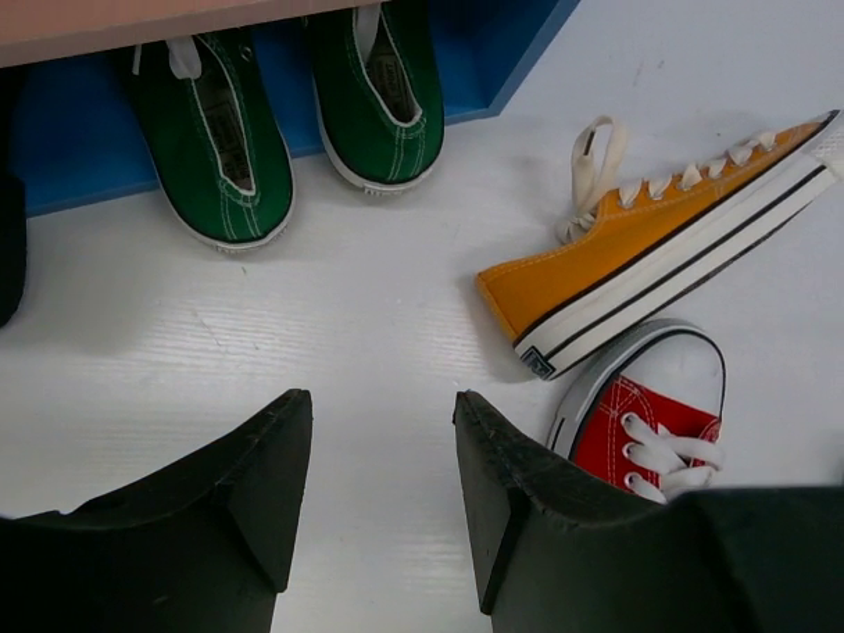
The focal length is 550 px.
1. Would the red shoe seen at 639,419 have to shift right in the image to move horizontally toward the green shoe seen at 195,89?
no
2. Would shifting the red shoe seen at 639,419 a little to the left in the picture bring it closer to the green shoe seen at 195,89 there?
yes
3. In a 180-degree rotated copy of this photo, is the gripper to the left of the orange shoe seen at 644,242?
no
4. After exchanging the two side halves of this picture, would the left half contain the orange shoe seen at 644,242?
yes
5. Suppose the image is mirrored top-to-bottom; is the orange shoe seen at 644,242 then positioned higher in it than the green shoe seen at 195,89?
yes
